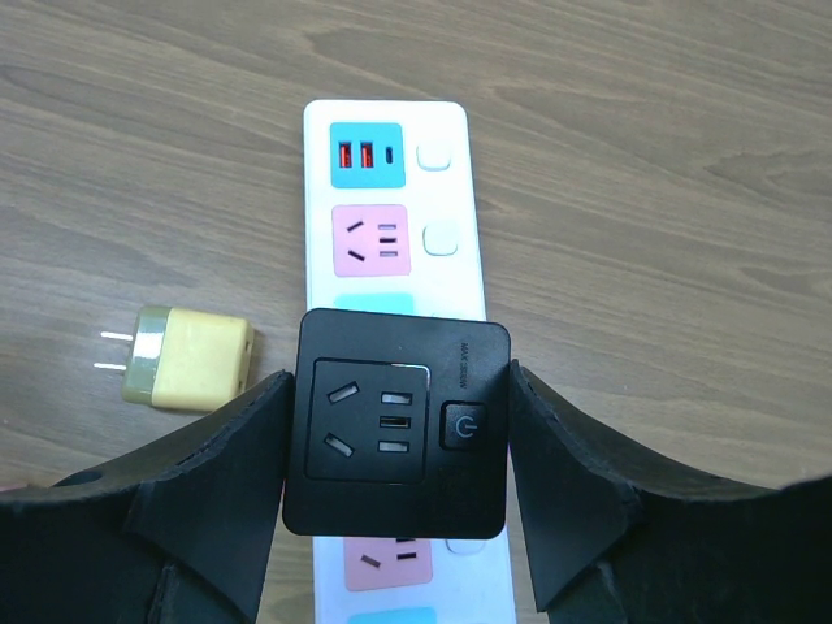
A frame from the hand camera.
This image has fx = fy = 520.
Seen from the camera, does reaching the yellow plug located at 190,359 from its left put the hand between the black square plug adapter located at 397,440 and the yellow plug located at 190,359?
No.
If a detector's box for the yellow plug located at 190,359 landed squarely on the black square plug adapter located at 397,440, is the box displaced to the left or right of where it belongs?
Right.
If the gripper always grabs whichever remaining object is closest to the camera, would it grab the yellow plug located at 190,359 later than the black square plug adapter located at 397,440?
Yes.
